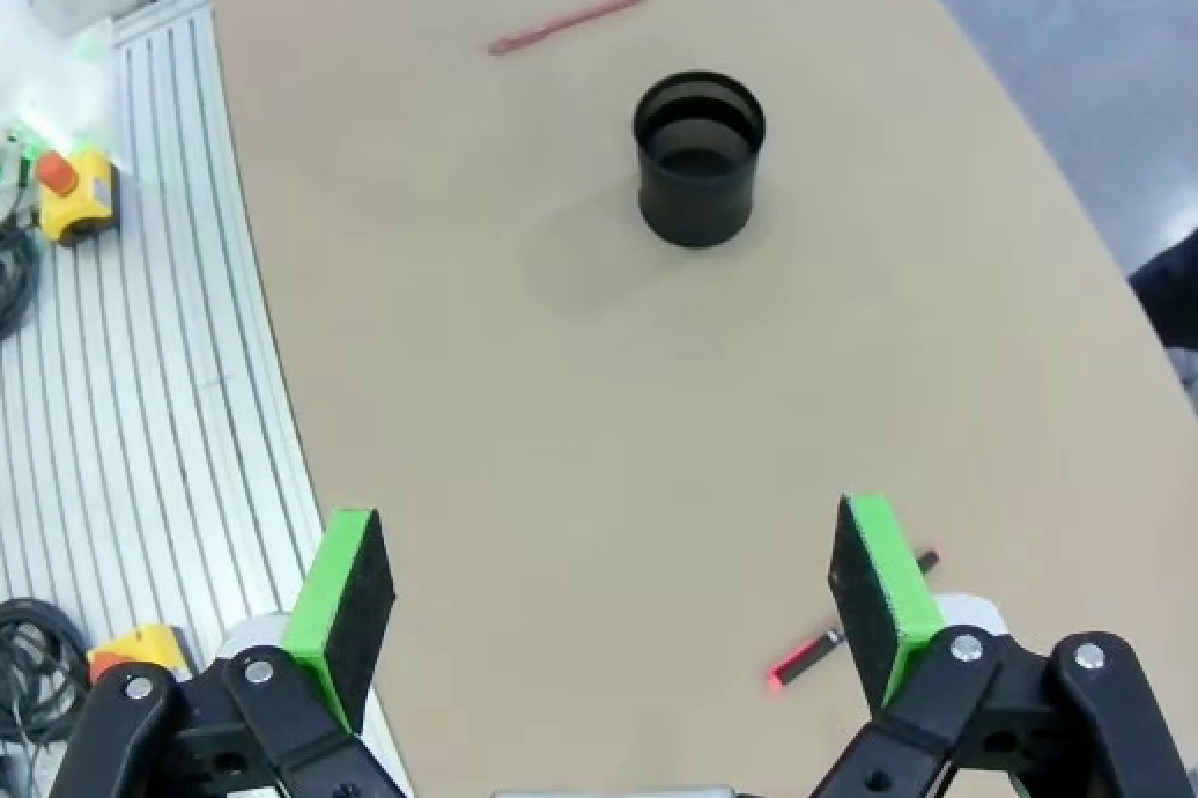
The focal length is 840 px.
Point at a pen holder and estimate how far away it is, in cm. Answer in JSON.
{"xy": [697, 123], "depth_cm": 55.7}
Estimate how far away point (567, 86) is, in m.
0.649
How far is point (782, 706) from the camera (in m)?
0.467
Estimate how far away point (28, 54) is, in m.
0.725
